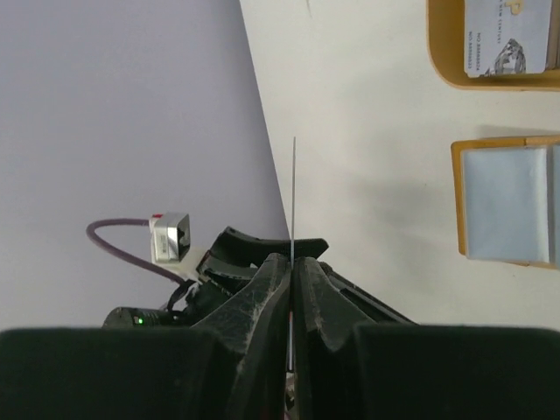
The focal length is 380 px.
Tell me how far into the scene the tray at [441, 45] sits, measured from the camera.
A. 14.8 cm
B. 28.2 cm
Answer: B
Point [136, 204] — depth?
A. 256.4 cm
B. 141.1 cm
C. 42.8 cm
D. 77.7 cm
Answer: D
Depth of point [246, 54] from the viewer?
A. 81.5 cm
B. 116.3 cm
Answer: A
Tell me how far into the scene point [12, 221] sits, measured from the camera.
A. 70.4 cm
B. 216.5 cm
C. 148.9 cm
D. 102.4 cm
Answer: A
